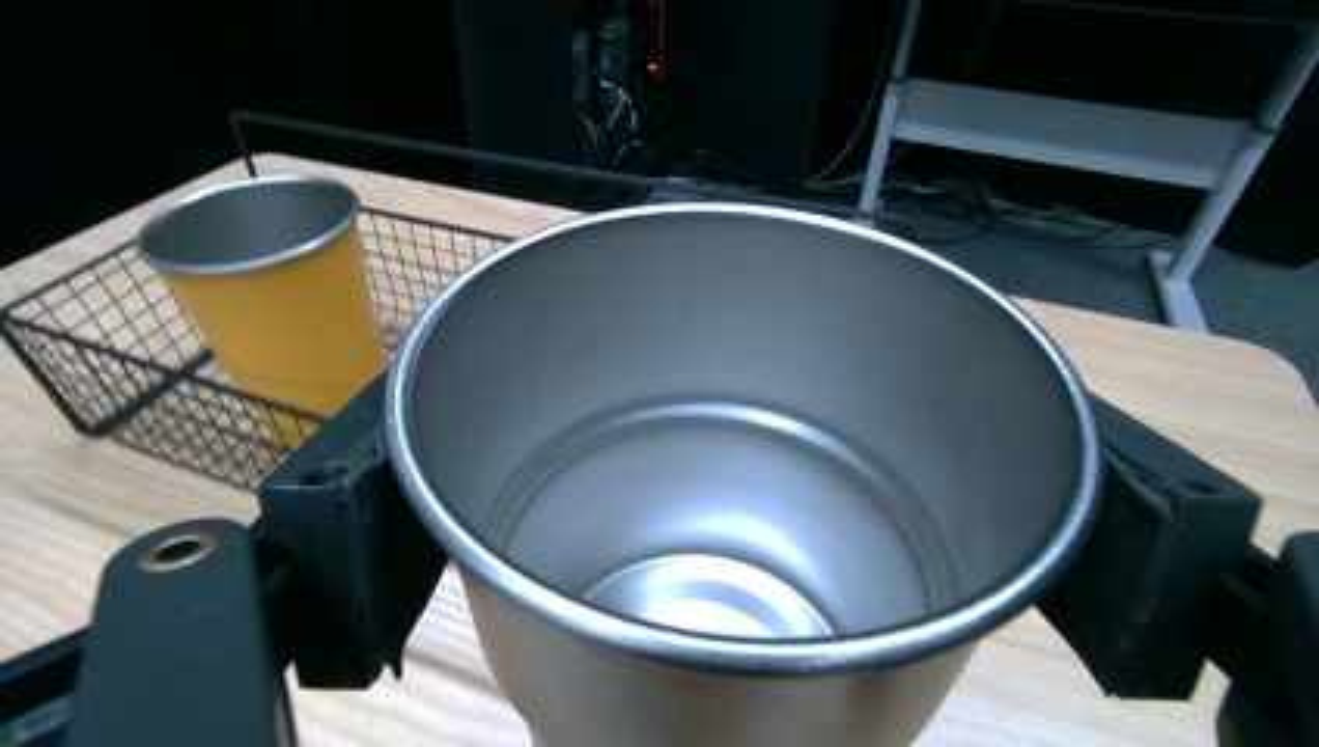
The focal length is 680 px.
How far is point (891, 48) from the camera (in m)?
1.600
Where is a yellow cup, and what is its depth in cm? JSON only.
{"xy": [309, 347], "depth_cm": 28.6}
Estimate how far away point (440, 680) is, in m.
0.248
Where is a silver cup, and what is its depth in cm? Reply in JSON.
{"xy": [745, 443], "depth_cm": 12.1}
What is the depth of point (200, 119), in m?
1.112
